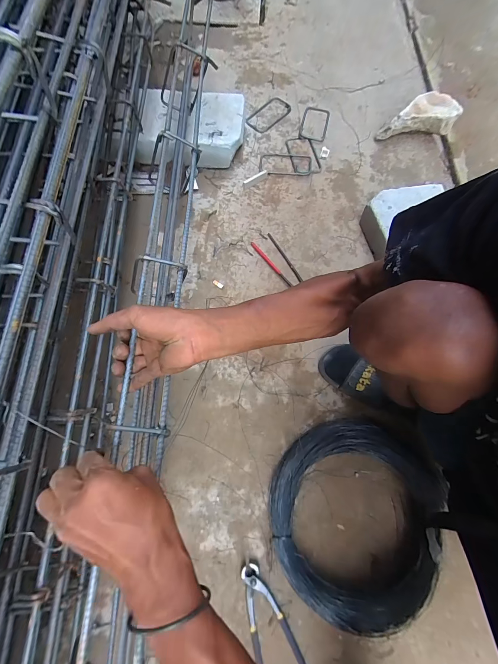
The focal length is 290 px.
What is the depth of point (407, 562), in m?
0.494
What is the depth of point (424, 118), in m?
0.782
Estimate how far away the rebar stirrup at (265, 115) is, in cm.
89.2
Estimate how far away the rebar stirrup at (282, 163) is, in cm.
82.1
